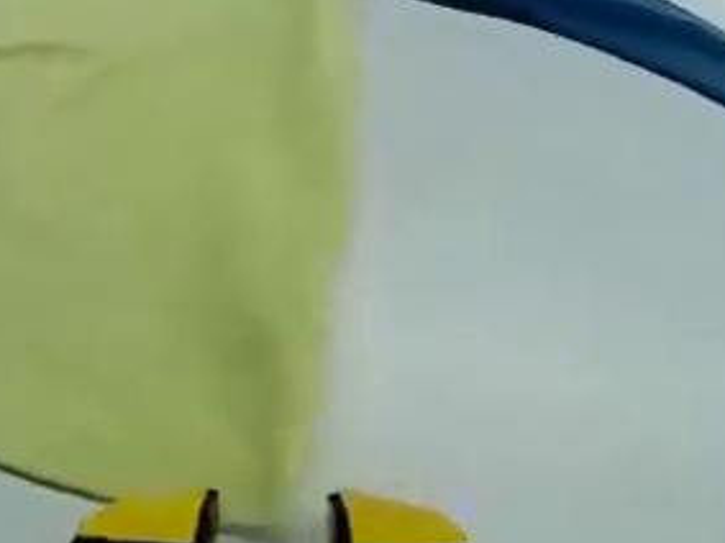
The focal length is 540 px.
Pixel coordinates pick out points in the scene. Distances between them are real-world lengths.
> What is the direct line distance between the spot at pixel [347, 308] and the spot at pixel [244, 262]?
roughly 3.4 centimetres
> What is the direct line distance between the spot at pixel [613, 429] and the spot at pixel [531, 400]?
roughly 2.8 centimetres
> What is the direct line distance between the spot at pixel [375, 318] and the spot at pixel [342, 485]?
roughly 4.9 centimetres
> distance from camera to the spot at pixel [375, 318]?
roughly 15.6 centimetres
> Tell me whether the spot at pixel [342, 485] is closer to the camera than the spot at pixel [347, 308].
yes
